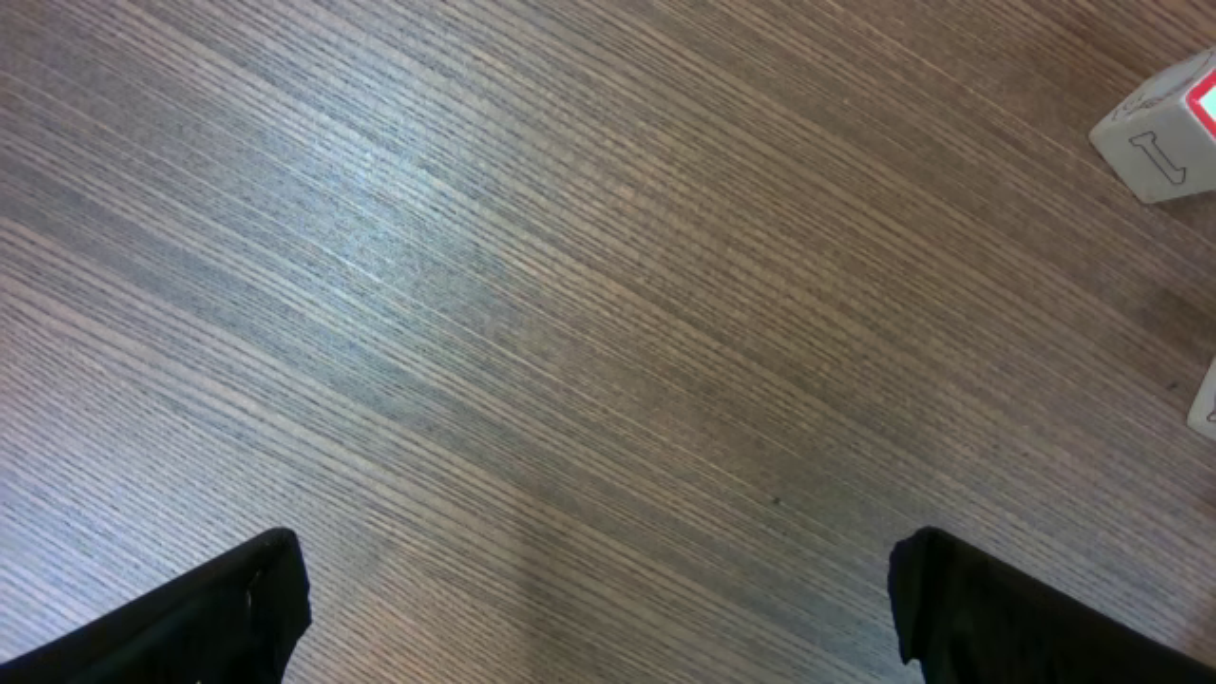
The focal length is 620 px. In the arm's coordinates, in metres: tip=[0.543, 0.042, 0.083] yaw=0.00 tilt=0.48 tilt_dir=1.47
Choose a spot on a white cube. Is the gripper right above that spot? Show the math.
White cube: at (1154, 139)
Spot straight below the gripper: (591, 459)
Error right in the picture ≈ 0.161 m
Error up in the picture ≈ 0.096 m
Picture right, in the arm's axes = (cos(yaw), sin(yaw)) = (cos(0.00), sin(0.00)) = (1.000, 0.000)
Picture up, in the arm's axes = (-sin(yaw), cos(yaw)) = (0.000, 1.000)
Move = error right × picture right + error up × picture up = 0.161 × (1.000, 0.000) + 0.096 × (0.000, 1.000) = (0.161, 0.096) m
Target = tip + move = (0.543, 0.042) + (0.161, 0.096) = (0.704, 0.138) m
Distance to move = √(0.161² + 0.096²) = 0.187 m
Lined up (within 0.02 m)? 0.187 ≥ 0.02, so no
